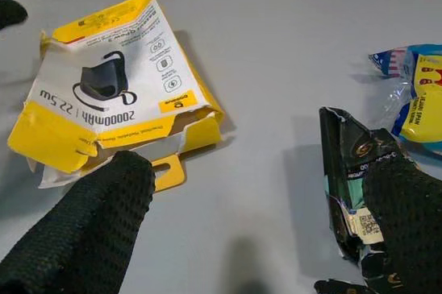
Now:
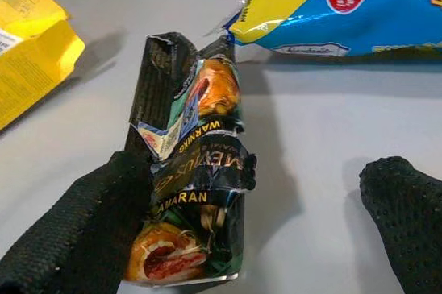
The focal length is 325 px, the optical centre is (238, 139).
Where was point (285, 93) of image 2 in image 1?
hidden
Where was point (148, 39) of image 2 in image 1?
[321, 110]
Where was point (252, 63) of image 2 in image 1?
hidden
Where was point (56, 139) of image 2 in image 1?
[210, 178]
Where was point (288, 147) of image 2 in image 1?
out of view
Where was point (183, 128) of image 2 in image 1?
hidden
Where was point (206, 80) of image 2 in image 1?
hidden
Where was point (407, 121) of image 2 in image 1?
out of view
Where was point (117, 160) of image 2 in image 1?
on the gripper
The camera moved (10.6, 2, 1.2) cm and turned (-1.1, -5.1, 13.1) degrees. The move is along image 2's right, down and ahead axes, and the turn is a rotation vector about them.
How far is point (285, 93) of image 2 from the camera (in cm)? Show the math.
Match in image 1: hidden, so can't triangulate
Depth ≈ 15.6 cm
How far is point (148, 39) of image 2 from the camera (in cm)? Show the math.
Match in image 1: (321, 110)
Lens distortion: small
Corrected for the turn = (321, 110) rotated by (1.1, 5.1, -13.1) degrees = (343, 81)
Disparity in x = 343 - 148 = 195 px
Pixels from centre = 343 - 238 = 105 px
Depth = (focal length × move right - pixels from centre × move ahead) / disparity = (325 × 10.6 - 105 × 1.2) / 195 = (3445 - 126) / 195 = 3319 / 195 = 17.0 cm
